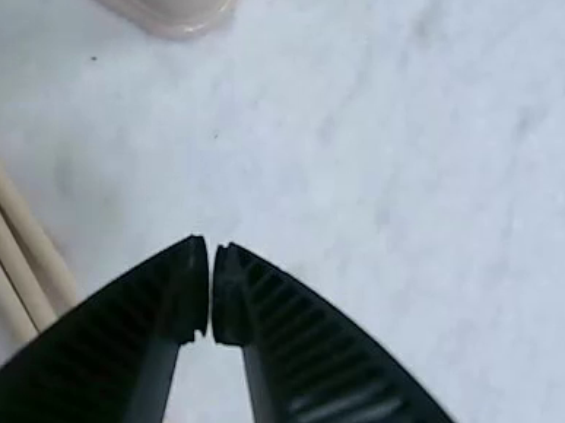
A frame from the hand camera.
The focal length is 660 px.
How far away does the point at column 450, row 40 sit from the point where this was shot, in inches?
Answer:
8.9
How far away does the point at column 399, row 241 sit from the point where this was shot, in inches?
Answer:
8.2
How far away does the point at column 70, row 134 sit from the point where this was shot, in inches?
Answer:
7.3
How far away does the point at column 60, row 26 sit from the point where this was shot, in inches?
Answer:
7.4
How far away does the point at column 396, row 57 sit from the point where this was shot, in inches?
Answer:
8.6
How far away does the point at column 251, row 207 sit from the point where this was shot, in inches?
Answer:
7.7
